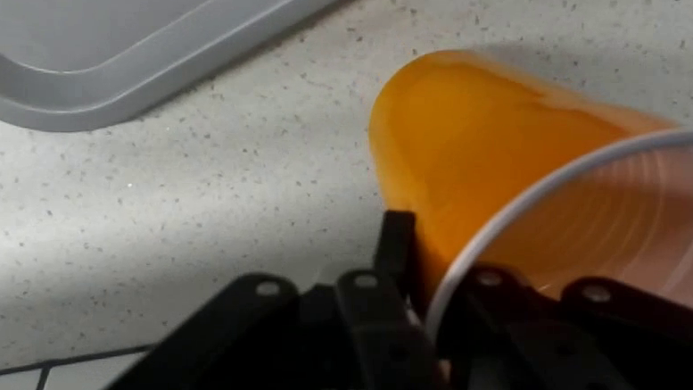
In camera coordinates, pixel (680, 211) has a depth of 184 millimetres.
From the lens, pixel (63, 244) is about 314 millimetres away.
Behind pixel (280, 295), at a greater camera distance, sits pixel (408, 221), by 36 millimetres.
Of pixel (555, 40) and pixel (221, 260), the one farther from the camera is pixel (221, 260).
